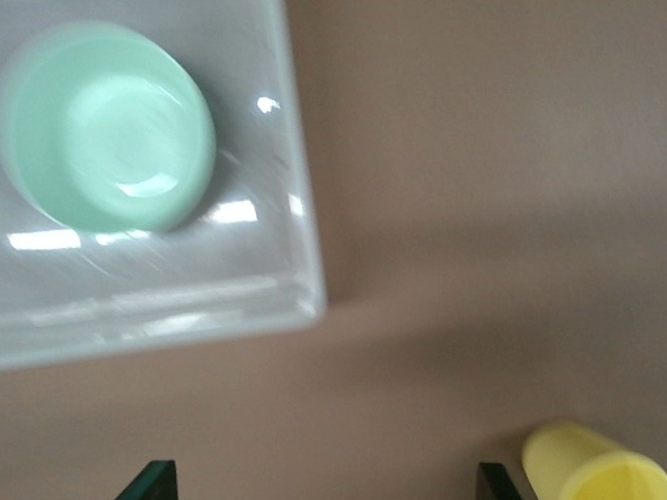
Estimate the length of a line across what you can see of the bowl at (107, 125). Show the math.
Actual size ≈ 13.5 cm
Opposite edges: (99, 22), (108, 232)
Size in pixels = √((108 − 99)² + (232 − 22)²) = 210 px
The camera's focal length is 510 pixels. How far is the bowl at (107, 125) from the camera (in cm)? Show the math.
Distance from the camera = focal length × actual size / size in pixels = 510 × 13.5 / 210 = 32.8 cm
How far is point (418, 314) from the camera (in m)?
0.366
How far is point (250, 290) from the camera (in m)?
0.356
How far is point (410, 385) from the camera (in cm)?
37.3
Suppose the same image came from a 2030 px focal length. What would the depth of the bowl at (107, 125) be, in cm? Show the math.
Distance from the camera = focal length × actual size / size in pixels = 2030 × 13.5 / 210 = 130.5 cm
